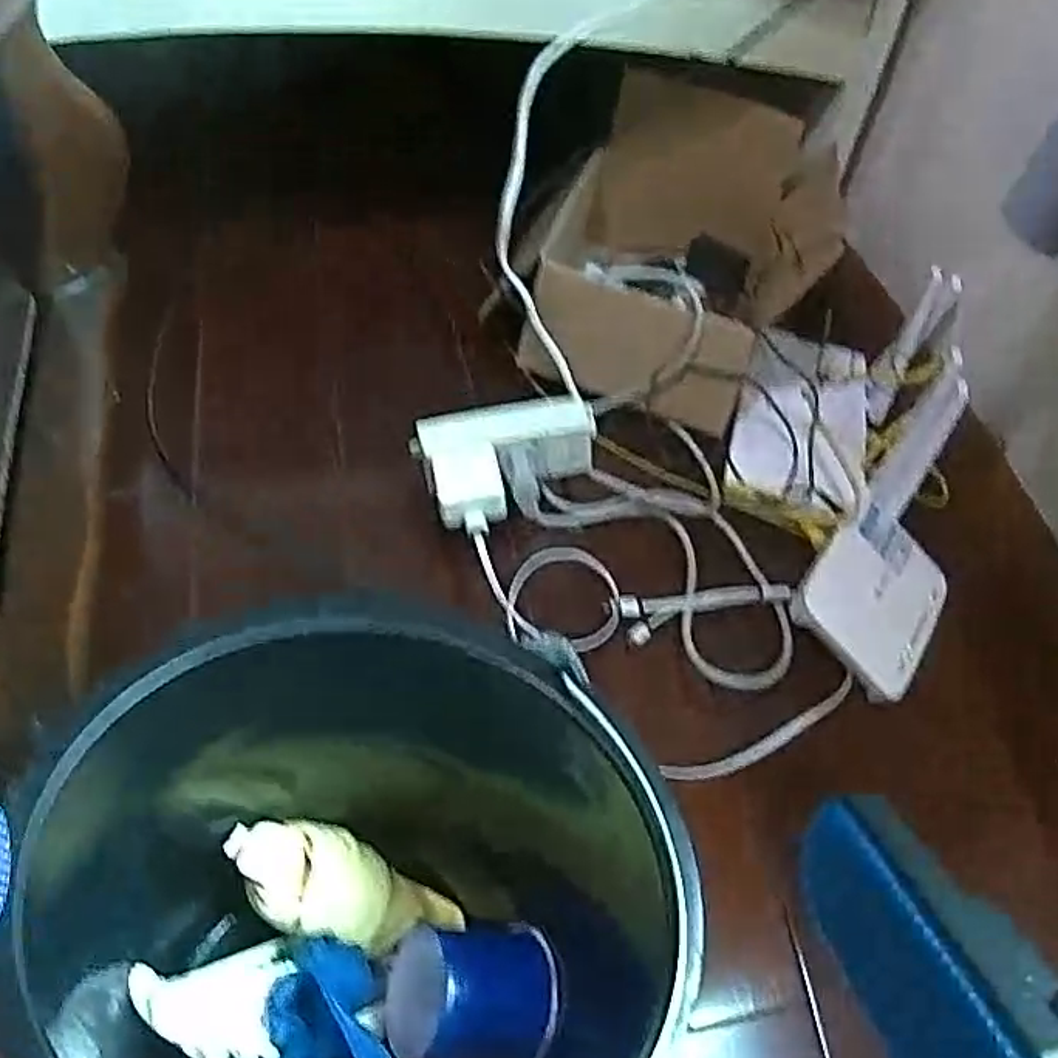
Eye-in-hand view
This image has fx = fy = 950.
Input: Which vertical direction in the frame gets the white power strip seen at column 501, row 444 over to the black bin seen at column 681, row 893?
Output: down
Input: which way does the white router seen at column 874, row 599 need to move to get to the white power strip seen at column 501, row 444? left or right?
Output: left
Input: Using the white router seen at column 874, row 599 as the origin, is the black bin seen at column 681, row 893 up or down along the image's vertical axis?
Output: down
